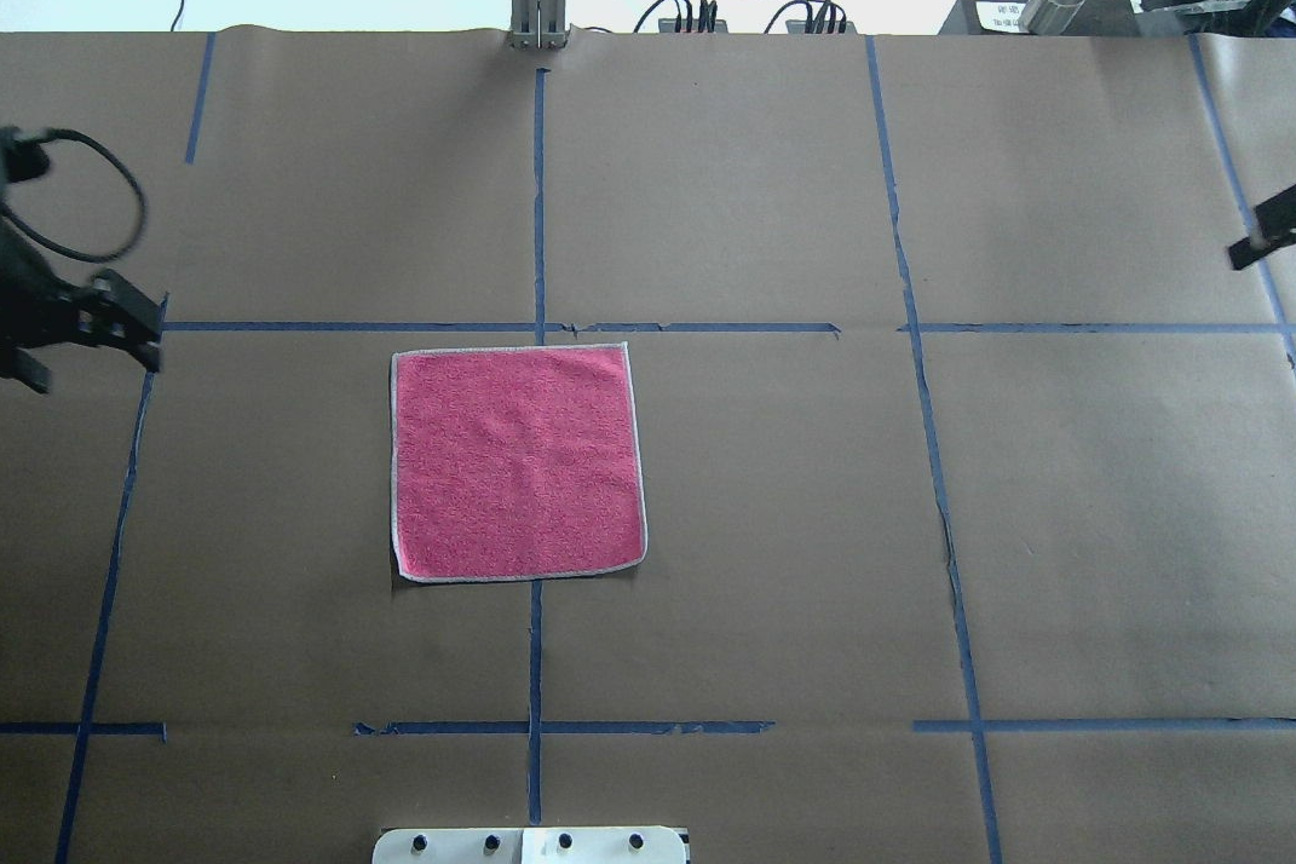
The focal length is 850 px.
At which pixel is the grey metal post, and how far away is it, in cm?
(539, 21), 99.1 cm
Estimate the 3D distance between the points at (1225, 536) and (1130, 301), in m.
0.258
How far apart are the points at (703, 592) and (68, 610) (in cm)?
59.4
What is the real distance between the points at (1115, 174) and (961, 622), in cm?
57.3
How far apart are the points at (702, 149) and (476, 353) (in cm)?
36.6
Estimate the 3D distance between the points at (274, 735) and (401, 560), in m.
0.187
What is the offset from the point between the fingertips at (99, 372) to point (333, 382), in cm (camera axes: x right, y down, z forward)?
13.4, -0.2, 19.7
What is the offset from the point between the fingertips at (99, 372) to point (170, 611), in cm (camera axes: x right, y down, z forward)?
0.4, 21.6, 11.4
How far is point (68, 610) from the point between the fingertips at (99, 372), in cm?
25.9
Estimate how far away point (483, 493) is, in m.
0.829
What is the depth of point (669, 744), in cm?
75.5
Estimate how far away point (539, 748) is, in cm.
75.3
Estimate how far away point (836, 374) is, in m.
0.885
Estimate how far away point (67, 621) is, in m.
0.787
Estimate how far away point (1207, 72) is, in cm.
102.8
